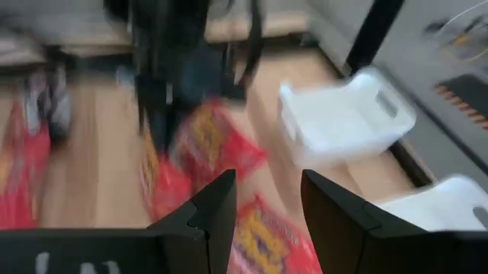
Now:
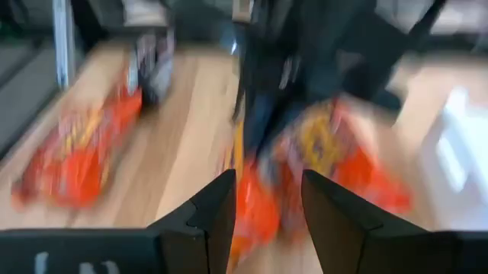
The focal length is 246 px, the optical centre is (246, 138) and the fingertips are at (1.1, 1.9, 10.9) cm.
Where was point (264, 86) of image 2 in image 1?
[157, 105]
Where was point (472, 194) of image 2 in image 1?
[299, 142]
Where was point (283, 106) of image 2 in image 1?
[173, 114]
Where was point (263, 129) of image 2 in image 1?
[164, 132]
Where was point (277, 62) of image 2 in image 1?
[161, 87]
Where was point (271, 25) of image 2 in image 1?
[151, 67]
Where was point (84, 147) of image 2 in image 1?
[3, 191]
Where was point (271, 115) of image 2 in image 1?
[167, 121]
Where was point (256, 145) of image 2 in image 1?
[163, 144]
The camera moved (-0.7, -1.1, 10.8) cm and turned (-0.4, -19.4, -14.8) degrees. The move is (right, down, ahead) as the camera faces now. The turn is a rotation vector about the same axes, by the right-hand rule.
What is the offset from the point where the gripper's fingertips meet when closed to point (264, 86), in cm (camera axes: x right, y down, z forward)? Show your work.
In image 1: (157, 105)
Lens distortion: small, but the point shifts too little to triangulate reliably
Depth by eye ~ 17.4 cm
Right of the camera = (x - centre x) * depth / focal length = (264 - 246) * 17.4 / 246 = 1.3 cm
Down from the camera = (y - centre y) * depth / focal length = (86 - 138) * 17.4 / 246 = -3.7 cm
From the fingertips = (right, down, depth) - fingertips = (1.3, -3.7, 17.4) - (1.1, 1.9, 10.9) = (0.2, -5.6, 6.5) cm
Between the fingers? no
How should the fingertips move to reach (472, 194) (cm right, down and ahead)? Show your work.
In image 1: (299, 142)
Lens distortion: small
Corrected for the turn = (299, 142) rotated by (0.4, 19.4, 14.8) degrees = (393, 168)
Disparity in x = 393 - 472 = -79 px
Pixels from centre = 393 - 246 = 147 px
Depth = (focal length * move right - pixels from centre * move ahead) / disparity = (246 * (-0.7) - 147 * 10.8) / (-79) = (-172.2 - 1587.6) / (-79) = -1759.8 / (-79) = 22.3 cm
Right of the camera ~ 20.7 cm
Down from the camera ~ 5.1 cm
From the fingertips = (right, down, depth) - fingertips = (20.7, 5.1, 22.3) - (1.1, 1.9, 10.9) = (19.6, 3.2, 11.4) cm
Between the fingers? no
